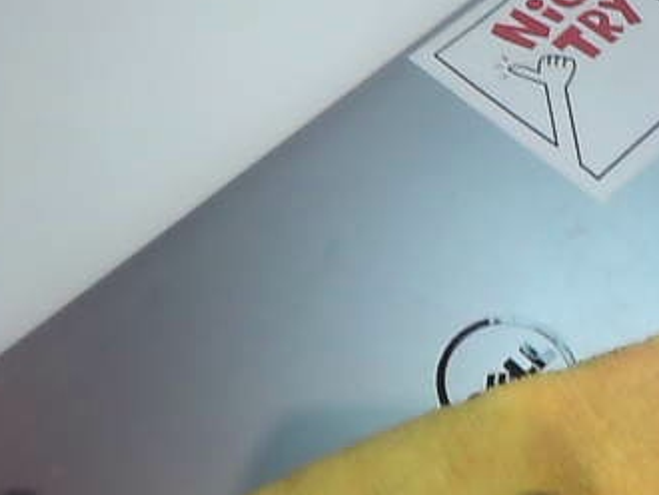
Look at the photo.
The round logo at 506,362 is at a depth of 261 mm.
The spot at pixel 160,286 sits 289 mm from the camera.
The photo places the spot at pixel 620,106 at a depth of 299 mm.
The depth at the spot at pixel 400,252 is 283 mm.
